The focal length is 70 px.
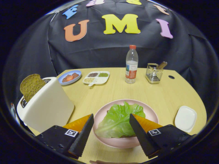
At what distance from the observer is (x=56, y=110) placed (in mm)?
165

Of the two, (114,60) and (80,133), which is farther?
(114,60)

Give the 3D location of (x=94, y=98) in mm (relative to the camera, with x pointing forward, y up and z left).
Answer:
(323, -86, 71)

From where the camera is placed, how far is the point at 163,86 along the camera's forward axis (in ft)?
1.133

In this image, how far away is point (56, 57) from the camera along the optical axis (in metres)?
0.677

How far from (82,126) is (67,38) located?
89.5cm

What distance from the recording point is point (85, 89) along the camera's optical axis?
1.294ft

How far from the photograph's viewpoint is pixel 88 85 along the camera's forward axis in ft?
1.270

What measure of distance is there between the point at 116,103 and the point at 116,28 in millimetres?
726

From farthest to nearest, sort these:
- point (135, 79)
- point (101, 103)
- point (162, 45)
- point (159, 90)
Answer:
point (162, 45) → point (135, 79) → point (159, 90) → point (101, 103)

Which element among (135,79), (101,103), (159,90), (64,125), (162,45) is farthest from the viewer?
(162,45)

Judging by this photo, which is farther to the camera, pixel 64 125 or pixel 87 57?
pixel 87 57

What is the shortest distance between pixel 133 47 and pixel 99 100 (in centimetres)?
32.0

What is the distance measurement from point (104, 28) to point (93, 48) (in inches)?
10.40

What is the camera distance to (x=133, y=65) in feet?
1.112

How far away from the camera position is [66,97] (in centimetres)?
22.2

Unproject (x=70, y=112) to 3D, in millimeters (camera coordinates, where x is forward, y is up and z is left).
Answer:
(230, -131, 150)

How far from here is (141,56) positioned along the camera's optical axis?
654 millimetres

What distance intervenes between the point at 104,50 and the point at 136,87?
52.3 centimetres

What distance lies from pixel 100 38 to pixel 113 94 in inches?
24.21

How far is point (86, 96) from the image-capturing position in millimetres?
336

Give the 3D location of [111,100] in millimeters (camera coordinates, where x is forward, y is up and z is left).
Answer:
(306, -90, -8)

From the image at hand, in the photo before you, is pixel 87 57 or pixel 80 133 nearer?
pixel 80 133
